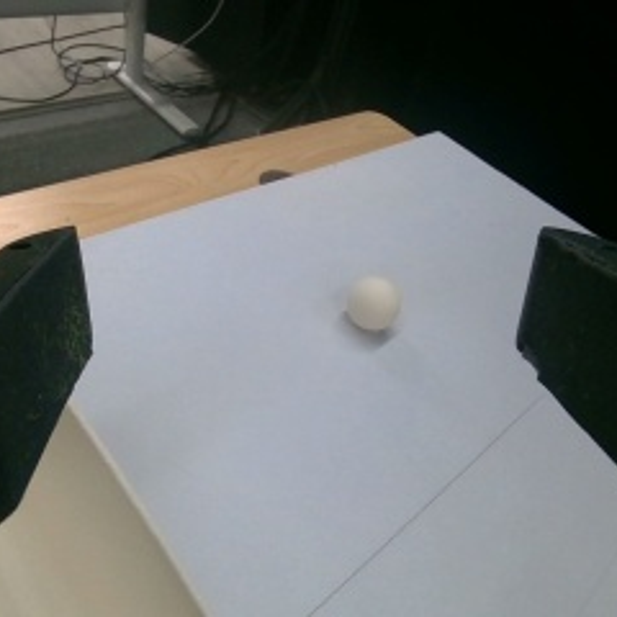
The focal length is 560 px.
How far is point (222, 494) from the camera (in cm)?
30.6
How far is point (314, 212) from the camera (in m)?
0.521
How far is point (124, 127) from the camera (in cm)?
187.7
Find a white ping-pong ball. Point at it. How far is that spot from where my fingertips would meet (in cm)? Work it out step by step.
Where the fingertips would meet: pixel (293, 283), depth ≈ 10.8 cm
White ping-pong ball: pixel (374, 302), depth ≈ 39.9 cm
Forward = object depth − fingertip depth = 39.9 − 10.8 = 29.1 cm
Right of the fingertips ≈ 7.0 cm
Down from the fingertips ≈ 0.0 cm
Total distance = √(forward² + right² + down²) = √(29.1² + 7.0² + 0.0²) = 29.9 cm
